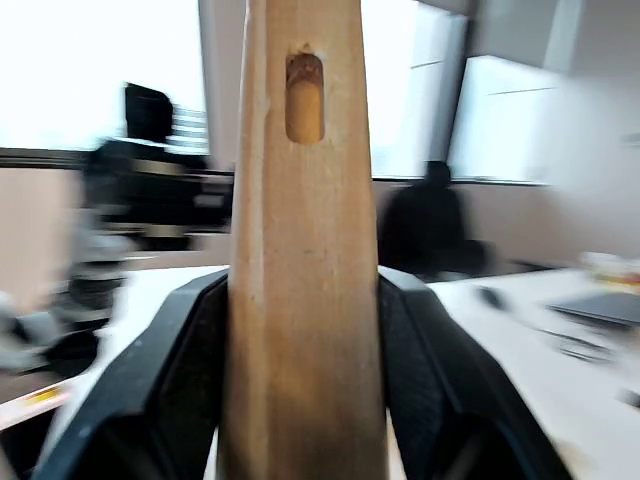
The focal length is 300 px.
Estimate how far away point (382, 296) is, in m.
0.078
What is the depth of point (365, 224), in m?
0.082
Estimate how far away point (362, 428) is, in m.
0.072
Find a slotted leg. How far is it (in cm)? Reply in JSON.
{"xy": [302, 200], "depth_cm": 8.0}
